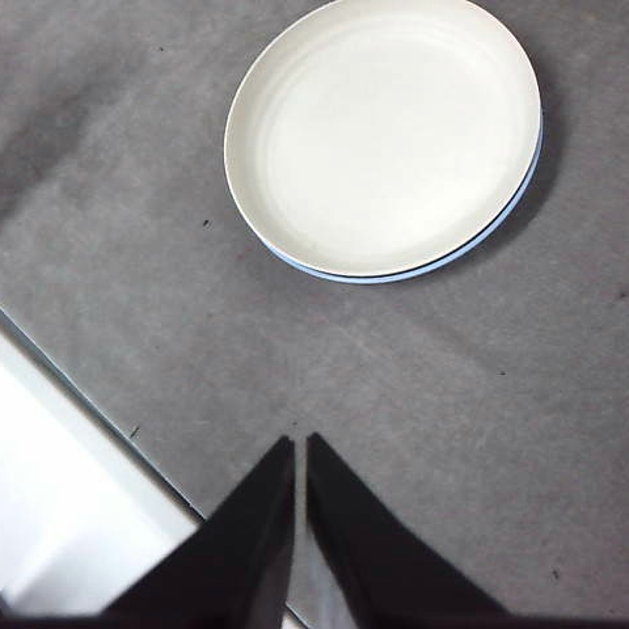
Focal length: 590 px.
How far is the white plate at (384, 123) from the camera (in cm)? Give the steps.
Physical size ≈ 20.7 cm
Opposite edges: (226, 138), (537, 138)
Size in the image = 537 − 226 = 311 px
Distance = focal length × physical size / size in the image = 590 × 20.7 / 311 = 39.3 cm
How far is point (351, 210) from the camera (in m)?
0.394
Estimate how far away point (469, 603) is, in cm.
6.8
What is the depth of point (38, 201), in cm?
49.6
